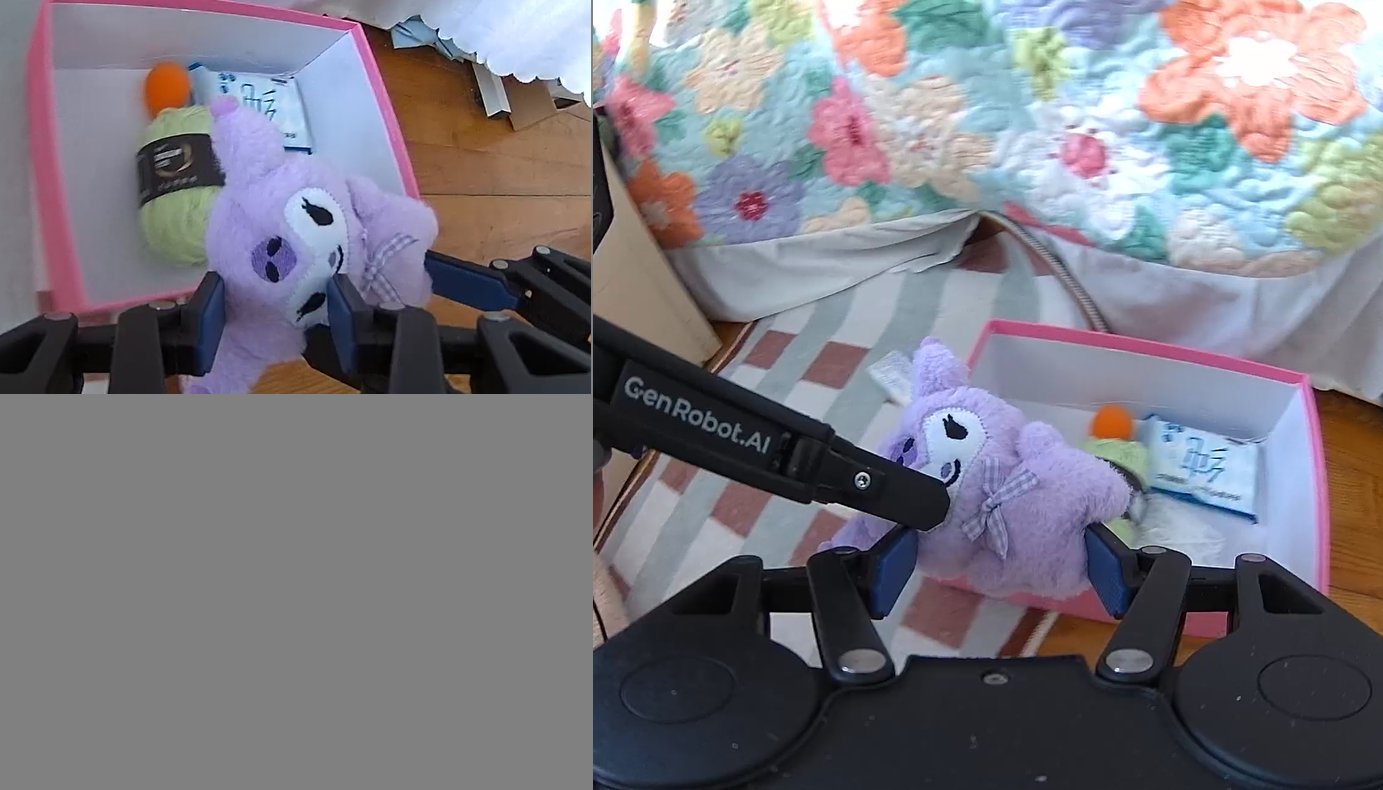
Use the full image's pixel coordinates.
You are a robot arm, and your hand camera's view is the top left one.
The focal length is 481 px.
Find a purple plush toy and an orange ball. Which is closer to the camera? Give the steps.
Purple plush toy: pixel (302, 227), depth ≈ 15.2 cm
Orange ball: pixel (167, 86), depth ≈ 38.5 cm
Compare the depths: 15.2 < 38.5
Answer: purple plush toy
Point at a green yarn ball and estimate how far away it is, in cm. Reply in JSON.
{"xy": [173, 189], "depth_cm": 32.6}
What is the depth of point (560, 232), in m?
0.769
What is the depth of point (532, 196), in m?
0.739
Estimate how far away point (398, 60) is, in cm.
63.3
